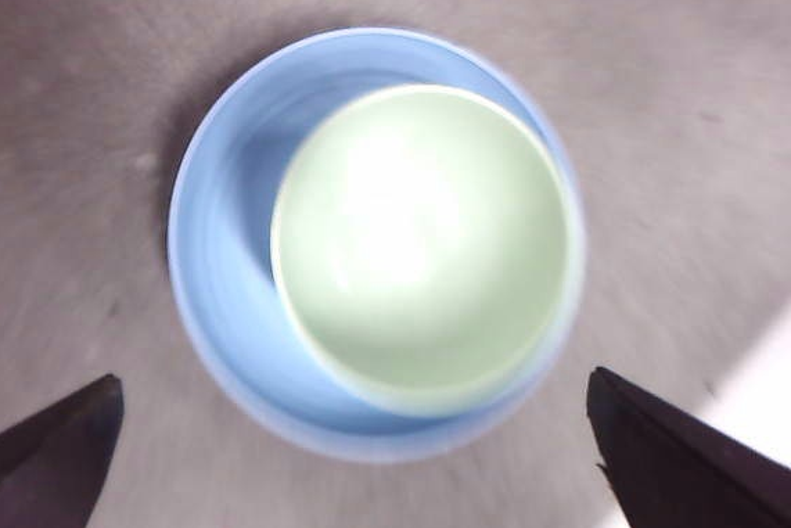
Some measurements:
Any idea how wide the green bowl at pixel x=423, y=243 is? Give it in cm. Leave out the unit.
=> 13.4
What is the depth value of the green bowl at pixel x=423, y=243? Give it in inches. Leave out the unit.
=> 12.7
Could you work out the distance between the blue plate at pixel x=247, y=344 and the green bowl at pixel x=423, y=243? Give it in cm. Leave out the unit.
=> 10.2
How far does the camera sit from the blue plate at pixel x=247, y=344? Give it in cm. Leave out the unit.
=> 28.7
